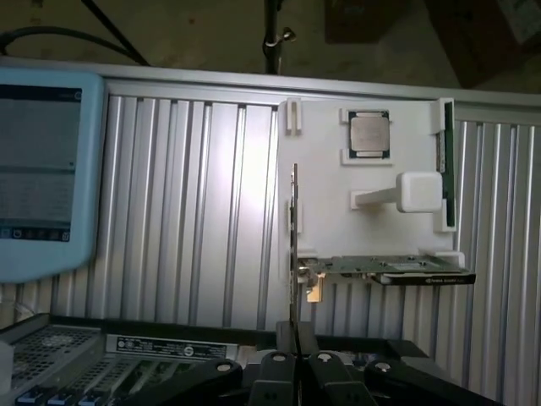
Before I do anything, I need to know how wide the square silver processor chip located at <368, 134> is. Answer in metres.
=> 0.045 metres
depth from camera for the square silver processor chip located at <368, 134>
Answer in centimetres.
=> 36.5 centimetres
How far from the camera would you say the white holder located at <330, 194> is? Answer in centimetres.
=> 37.5 centimetres
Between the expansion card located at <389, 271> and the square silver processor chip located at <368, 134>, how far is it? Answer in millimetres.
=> 152 millimetres
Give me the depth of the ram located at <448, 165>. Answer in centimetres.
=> 35.7 centimetres
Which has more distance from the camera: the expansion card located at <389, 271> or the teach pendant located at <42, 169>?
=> The teach pendant
